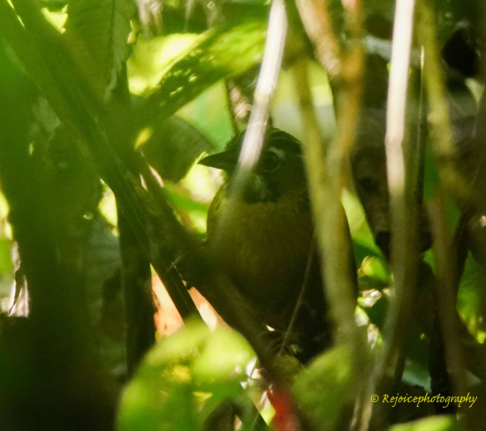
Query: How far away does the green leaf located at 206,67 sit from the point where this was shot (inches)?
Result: 16.8 inches
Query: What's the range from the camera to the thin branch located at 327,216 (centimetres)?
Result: 40.5 centimetres
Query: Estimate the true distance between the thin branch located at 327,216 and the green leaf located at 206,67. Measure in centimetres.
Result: 9.0 centimetres
